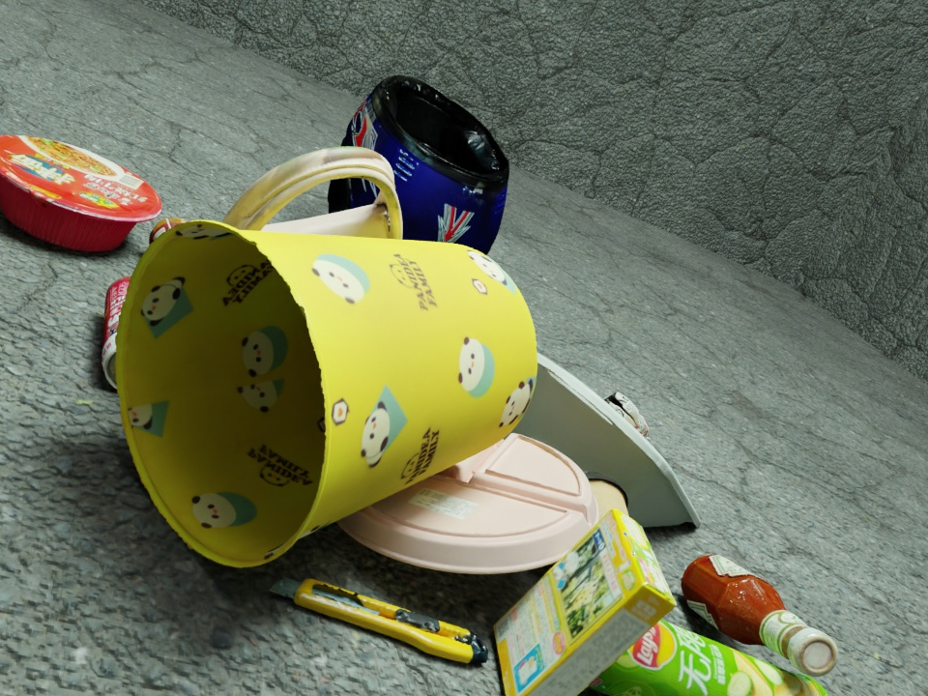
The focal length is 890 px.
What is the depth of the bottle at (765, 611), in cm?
76.3
